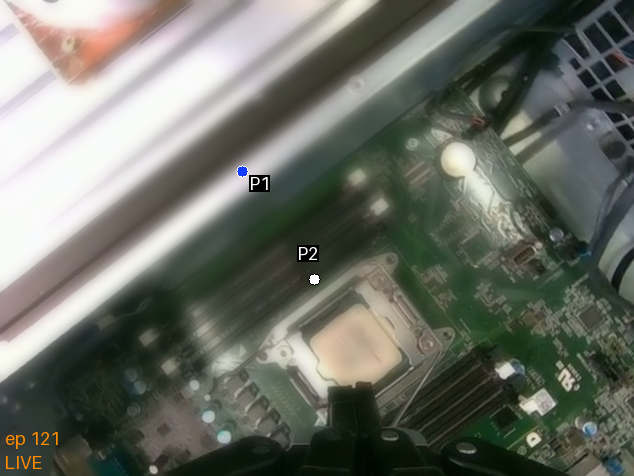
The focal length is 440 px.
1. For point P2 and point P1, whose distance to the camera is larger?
Point P2.
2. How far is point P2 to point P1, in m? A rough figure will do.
0.15 m.
